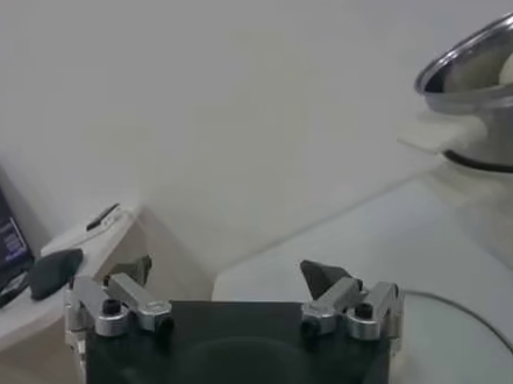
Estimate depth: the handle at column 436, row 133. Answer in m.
0.331 metres.

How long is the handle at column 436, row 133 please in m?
0.077 metres.

